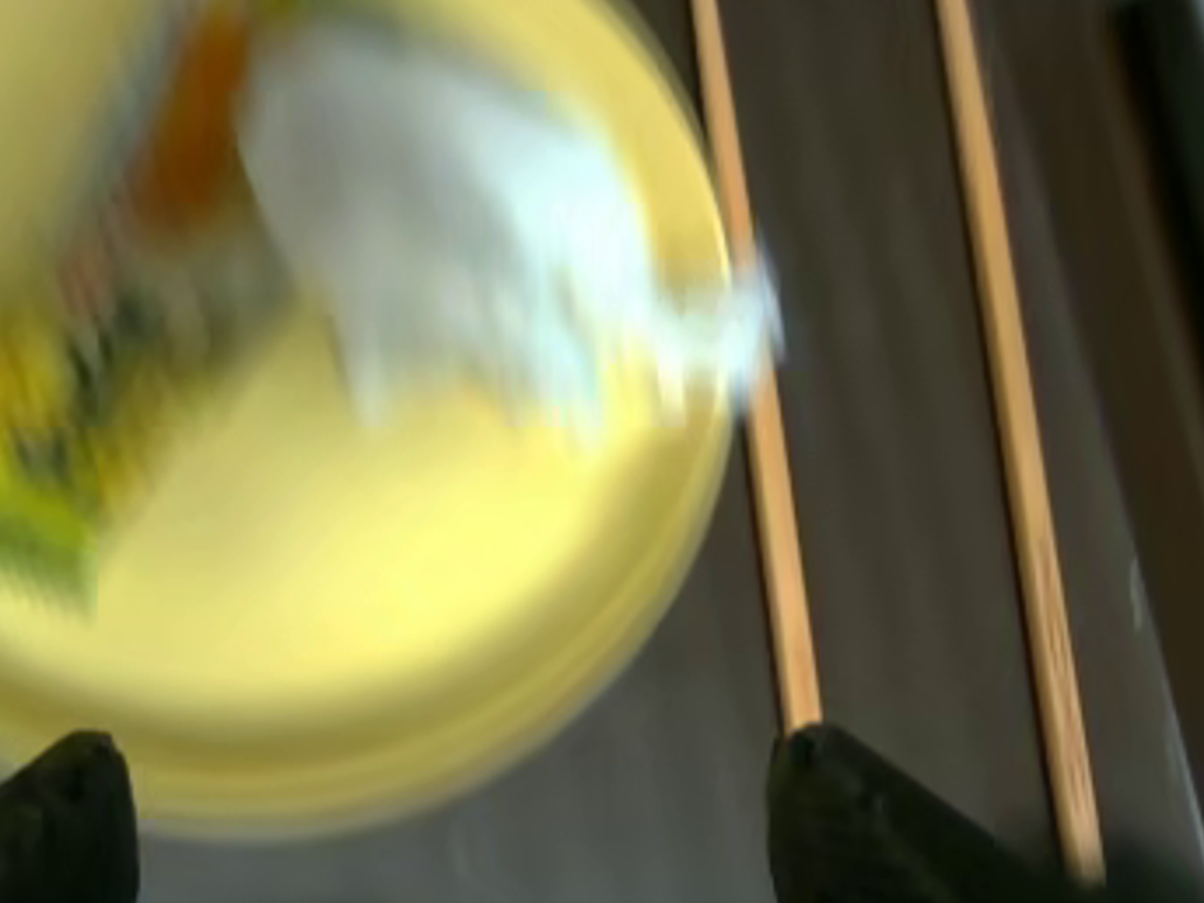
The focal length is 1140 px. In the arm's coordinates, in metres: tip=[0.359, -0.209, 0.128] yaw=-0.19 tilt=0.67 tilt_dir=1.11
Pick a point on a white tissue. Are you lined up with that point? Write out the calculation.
White tissue: pixel (446, 197)
Where the gripper would land if lowered straight down: (299, 681)
Offset right in the picture ≈ 0.022 m
Offset up in the picture ≈ 0.087 m
Picture right, in the arm's axes = (cos(yaw), sin(yaw)) = (cos(-0.19), sin(-0.19)) = (0.982, -0.189)
Picture up, in the arm's axes = (-sin(yaw), cos(yaw)) = (0.189, 0.982)
Move = offset right × picture right + offset up × picture up = 0.022 × (0.982, -0.189) + 0.087 × (0.189, 0.982) = (0.038, 0.081) m
New position = tip + move = (0.359, -0.209) + (0.038, 0.081) = (0.397, -0.128) m
Length of the move = √(0.038² + 0.081²) = 0.089 m
Lined up (within 0.02 m)? 0.089 ≥ 0.02, so no
